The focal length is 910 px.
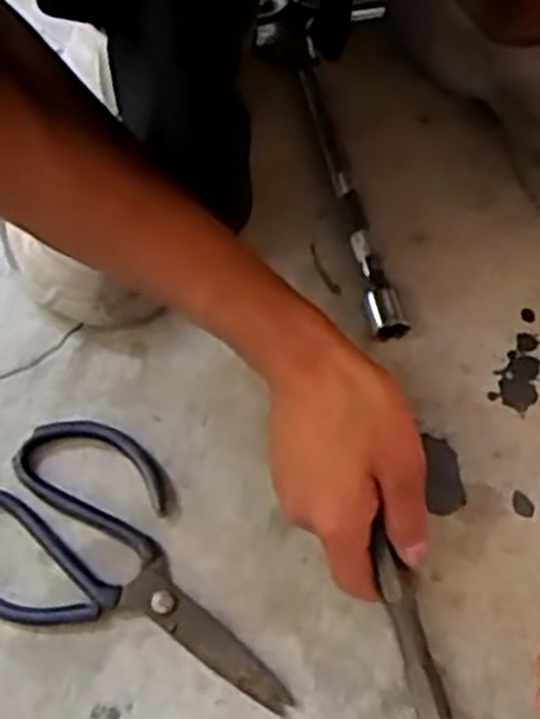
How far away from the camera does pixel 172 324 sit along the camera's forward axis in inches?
21.77

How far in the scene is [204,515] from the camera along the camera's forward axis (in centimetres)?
50.9

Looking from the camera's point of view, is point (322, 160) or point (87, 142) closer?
point (87, 142)

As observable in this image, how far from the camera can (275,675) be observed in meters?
0.471

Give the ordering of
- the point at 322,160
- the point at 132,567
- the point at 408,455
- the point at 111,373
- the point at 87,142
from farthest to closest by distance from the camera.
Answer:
the point at 322,160
the point at 111,373
the point at 132,567
the point at 408,455
the point at 87,142

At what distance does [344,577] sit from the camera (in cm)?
45.9

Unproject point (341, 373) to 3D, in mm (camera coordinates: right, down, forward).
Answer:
(34, 7, 431)

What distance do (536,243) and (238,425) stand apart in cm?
23.6

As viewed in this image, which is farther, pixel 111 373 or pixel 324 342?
pixel 111 373

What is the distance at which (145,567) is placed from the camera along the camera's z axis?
1.601 ft

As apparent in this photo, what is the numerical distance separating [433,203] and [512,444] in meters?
0.173

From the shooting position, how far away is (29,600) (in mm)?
484

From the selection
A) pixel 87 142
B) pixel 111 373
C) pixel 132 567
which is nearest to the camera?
pixel 87 142

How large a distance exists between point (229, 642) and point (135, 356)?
175 mm

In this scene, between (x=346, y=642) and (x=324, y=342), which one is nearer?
(x=324, y=342)

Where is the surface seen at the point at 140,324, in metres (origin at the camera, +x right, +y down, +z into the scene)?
(-0.077, -0.021, 0.551)

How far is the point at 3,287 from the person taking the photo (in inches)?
22.07

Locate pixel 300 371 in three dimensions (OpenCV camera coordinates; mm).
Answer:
(15, 5, 432)

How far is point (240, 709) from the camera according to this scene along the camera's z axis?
1.537 feet

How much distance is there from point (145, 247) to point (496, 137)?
0.329 metres

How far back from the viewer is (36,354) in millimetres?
546

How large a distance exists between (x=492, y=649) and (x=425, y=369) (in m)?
0.166

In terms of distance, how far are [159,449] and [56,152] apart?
0.195 meters
